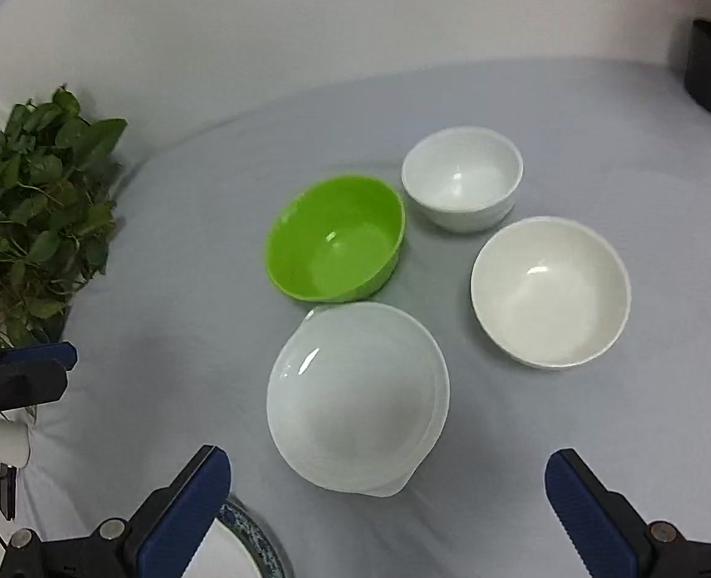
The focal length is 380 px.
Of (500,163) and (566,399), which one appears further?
(500,163)

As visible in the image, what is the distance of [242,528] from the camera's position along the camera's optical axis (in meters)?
0.234

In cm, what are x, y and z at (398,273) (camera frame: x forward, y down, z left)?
(30.7, -1.3, -3.6)

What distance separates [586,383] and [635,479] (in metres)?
0.078

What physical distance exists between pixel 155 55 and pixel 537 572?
74.9 cm

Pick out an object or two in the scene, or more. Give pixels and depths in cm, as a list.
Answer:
- grey tablecloth [689,404]: 17.5 cm
- green bowl [334,237]: 33.8 cm

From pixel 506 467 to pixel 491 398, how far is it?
0.162 feet

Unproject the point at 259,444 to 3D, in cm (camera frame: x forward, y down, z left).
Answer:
(28.1, 12.5, 8.1)

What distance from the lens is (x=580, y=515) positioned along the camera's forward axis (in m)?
0.067

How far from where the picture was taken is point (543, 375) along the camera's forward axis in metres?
0.229

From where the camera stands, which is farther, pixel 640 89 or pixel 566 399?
pixel 640 89

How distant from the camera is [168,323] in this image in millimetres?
384

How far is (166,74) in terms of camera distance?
47.1 centimetres

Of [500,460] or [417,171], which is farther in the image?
[417,171]

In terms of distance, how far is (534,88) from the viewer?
36.5cm

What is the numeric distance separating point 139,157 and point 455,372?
2.337 feet

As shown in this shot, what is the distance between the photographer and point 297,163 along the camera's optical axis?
16.73 inches

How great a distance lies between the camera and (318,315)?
1.007ft
